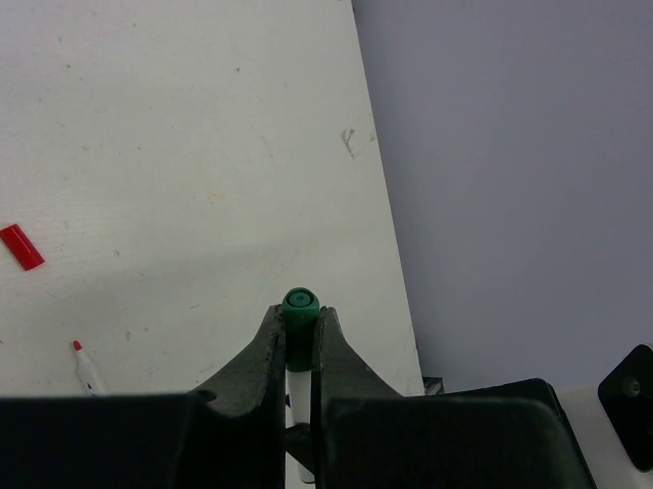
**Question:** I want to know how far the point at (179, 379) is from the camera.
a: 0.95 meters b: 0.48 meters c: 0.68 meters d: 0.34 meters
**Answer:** d: 0.34 meters

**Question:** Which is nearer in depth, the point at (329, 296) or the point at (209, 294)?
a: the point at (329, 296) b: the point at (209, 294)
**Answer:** b: the point at (209, 294)

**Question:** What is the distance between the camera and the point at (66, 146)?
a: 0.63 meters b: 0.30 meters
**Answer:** b: 0.30 meters

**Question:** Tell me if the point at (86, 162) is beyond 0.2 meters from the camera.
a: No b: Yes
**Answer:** b: Yes

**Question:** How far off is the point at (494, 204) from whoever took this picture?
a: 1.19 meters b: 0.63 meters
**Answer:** b: 0.63 meters

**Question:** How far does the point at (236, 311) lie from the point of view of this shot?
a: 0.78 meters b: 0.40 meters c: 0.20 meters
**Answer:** b: 0.40 meters

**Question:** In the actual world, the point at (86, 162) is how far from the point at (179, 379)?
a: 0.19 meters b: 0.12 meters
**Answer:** a: 0.19 meters

